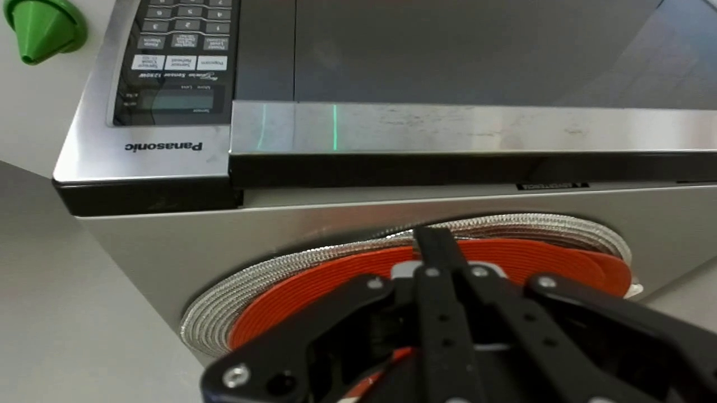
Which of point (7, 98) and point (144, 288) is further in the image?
point (7, 98)

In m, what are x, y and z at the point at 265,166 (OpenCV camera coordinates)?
(-0.051, -0.020, 0.221)

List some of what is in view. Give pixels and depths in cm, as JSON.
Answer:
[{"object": "silvery mat", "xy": [209, 315], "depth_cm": 35.2}, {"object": "control panel", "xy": [178, 62], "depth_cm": 27.1}, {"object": "microwave door", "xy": [476, 78], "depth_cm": 27.7}]

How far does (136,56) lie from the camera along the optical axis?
0.884 ft

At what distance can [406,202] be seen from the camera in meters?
0.261

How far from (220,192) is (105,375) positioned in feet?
1.837

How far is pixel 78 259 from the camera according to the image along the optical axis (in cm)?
71.8

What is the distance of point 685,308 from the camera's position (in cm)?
49.0

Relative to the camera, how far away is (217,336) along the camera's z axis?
1.271 ft

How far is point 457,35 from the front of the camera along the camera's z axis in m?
0.305

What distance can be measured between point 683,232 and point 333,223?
31.3 centimetres

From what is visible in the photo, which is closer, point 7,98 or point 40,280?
point 7,98

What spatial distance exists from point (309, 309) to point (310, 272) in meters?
0.190

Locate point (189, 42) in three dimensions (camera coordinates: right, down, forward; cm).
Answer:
(-11.9, -11.2, 28.4)

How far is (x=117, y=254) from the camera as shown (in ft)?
0.871

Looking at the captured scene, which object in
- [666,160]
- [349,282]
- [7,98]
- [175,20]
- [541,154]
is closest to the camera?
[349,282]

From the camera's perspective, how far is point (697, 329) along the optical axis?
10.0 cm

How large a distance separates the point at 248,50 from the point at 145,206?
116mm
